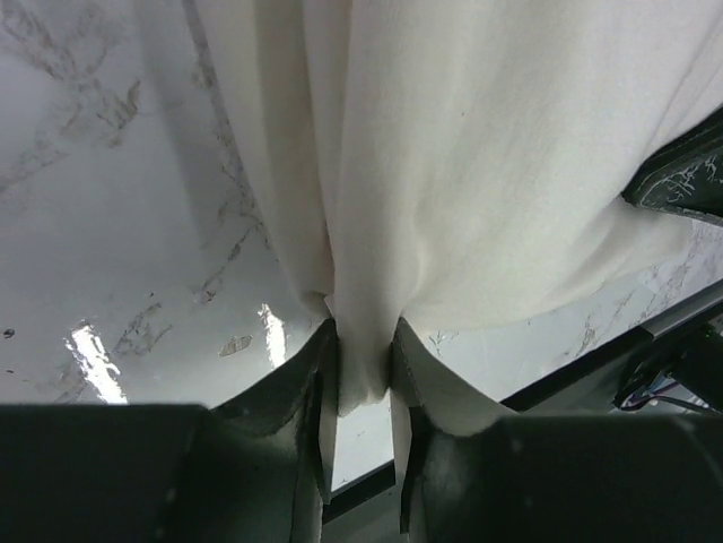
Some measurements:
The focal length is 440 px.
- camera depth of the point at (626, 481): 3.2 centimeters
- less depth (the point at (612, 165) vs the point at (199, 49)): The point at (199, 49)
- nearer the camera, the point at (514, 190) or the point at (1, 191): The point at (1, 191)
- depth at the point at (136, 289): 11.5 centimeters
- measured depth of the point at (698, 153): 14.7 centimeters
- d(the point at (612, 165), the point at (199, 49)): 13.6 centimeters
- distance from the point at (514, 190) to the point at (1, 191): 13.7 centimeters
